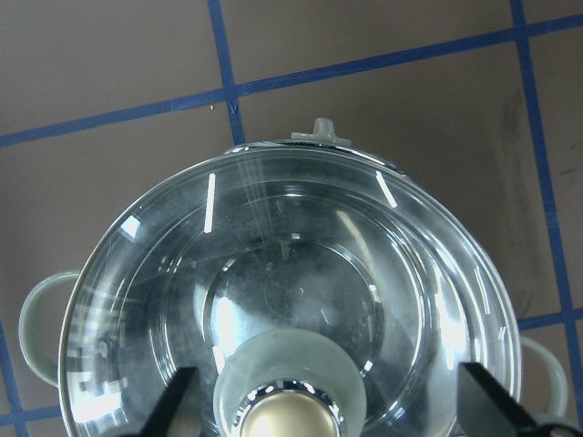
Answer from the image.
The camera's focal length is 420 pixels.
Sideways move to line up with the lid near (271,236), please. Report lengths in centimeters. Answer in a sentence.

I need to move sideways to line up with the lid near (271,236), and the move is 2.8 centimeters to the left.

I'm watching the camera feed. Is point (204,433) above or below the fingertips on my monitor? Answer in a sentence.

In the image, point (204,433) is below the fingertips.

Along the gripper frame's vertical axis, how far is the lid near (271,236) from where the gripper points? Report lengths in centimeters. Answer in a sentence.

The up/down move of the end effector in its own frame that lines it up with the lid near (271,236) is 3.3 centimeters up.

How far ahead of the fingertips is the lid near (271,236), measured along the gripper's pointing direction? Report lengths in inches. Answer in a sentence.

Along the tool axis, the lid near (271,236) sits beyond the tool tip by 5.6 inches.

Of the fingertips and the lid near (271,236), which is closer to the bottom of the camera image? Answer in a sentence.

The fingertips are nearer the bottom of the camera image than the lid near (271,236).

